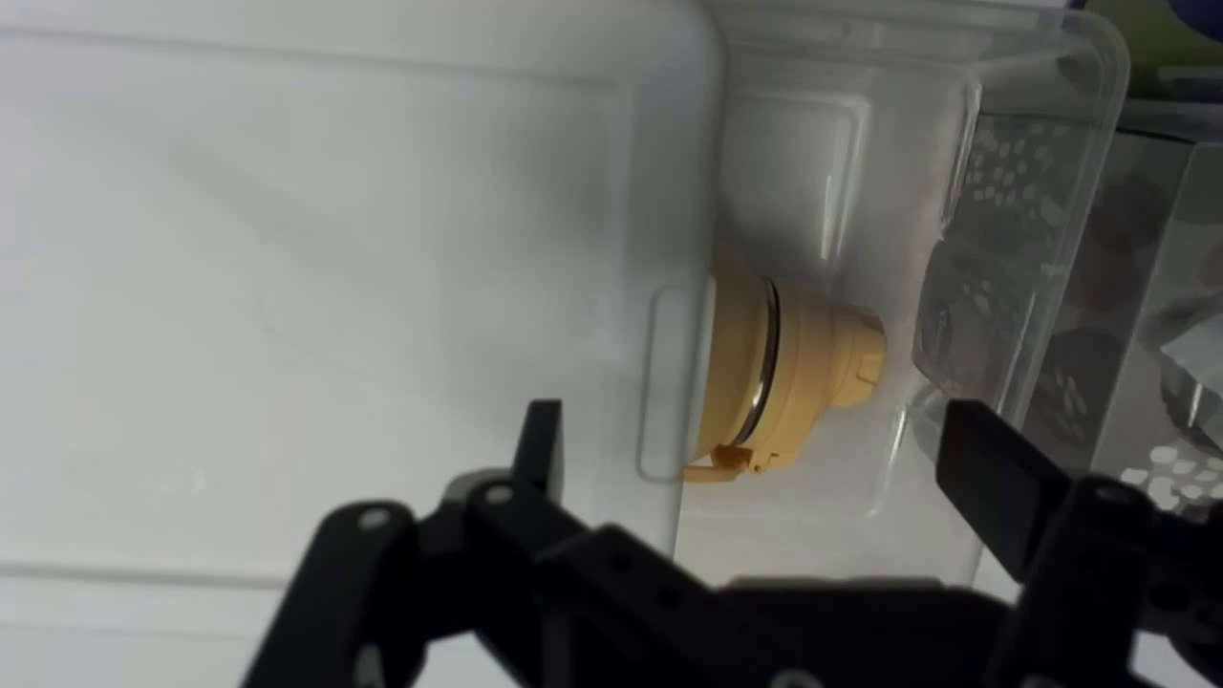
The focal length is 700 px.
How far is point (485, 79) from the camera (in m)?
0.164
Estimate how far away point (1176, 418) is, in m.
0.200
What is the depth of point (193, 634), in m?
0.220
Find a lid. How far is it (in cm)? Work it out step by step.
Location: (797, 373)
Opposite edges: (777, 468), (804, 289)
Size in pixels = √((804 − 777)² + (468 − 289)²) = 181 px
Actual size ≈ 7.0 cm
Depth = focal length × actual size ÷ size in pixels = 700 × 7.0 ÷ 181 = 27.1 cm
